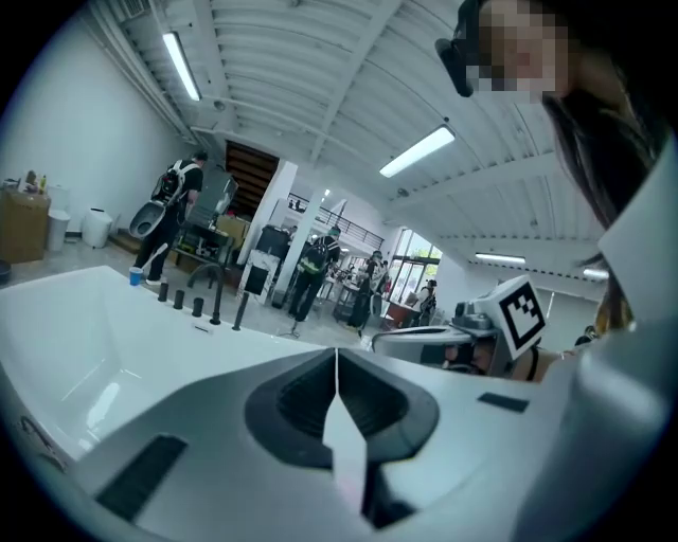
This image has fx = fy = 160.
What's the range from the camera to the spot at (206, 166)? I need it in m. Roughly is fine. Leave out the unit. 3.16
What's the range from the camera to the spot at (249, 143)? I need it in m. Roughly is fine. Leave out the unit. 2.33
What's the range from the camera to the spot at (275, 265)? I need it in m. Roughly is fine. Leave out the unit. 2.36
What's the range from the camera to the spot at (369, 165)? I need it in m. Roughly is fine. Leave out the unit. 2.43
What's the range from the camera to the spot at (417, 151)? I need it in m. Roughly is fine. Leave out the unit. 1.41
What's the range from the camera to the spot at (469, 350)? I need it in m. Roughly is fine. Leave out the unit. 0.12
